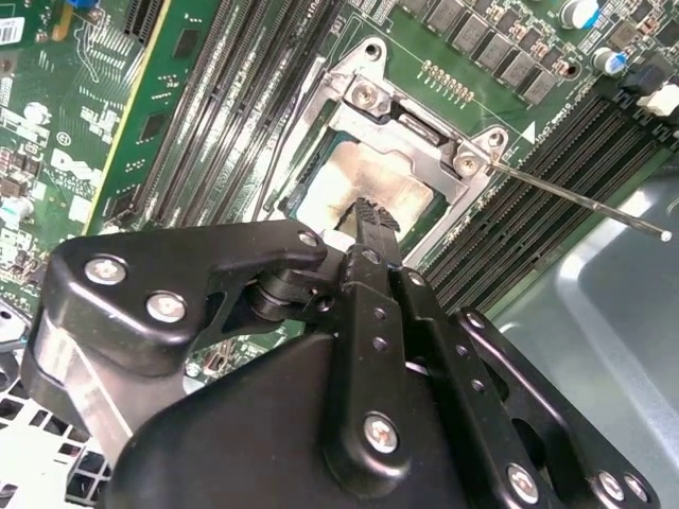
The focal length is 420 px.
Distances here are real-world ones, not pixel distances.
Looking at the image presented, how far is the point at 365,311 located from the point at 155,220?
11.8cm

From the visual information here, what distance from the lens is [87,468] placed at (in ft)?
0.746

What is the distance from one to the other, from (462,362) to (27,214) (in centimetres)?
18.2

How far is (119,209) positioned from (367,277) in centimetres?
10.2

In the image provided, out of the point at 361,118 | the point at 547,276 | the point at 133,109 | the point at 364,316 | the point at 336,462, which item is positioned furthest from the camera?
the point at 547,276

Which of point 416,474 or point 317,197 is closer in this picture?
point 416,474

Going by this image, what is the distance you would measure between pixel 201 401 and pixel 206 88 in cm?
11.9

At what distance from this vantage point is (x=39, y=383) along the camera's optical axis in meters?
0.073

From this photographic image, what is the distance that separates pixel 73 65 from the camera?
0.144 m

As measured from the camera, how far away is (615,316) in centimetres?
15.6

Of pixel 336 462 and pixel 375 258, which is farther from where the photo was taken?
pixel 375 258

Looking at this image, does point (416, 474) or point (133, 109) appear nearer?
point (416, 474)

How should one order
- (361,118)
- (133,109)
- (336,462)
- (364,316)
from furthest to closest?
(361,118)
(133,109)
(364,316)
(336,462)

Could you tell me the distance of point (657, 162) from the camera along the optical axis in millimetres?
161

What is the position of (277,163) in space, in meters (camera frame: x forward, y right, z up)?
(0.161, -0.023, 0.034)

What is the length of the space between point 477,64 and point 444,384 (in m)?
0.109

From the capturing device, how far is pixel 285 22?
0.444 feet

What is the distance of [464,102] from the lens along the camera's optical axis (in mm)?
149

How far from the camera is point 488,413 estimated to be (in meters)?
0.078

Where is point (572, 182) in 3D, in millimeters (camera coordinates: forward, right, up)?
(164, 92, 27)

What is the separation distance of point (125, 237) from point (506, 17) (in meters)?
0.131

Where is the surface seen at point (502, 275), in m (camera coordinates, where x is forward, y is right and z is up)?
(0.189, 0.074, -0.010)

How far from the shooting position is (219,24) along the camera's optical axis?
0.135m
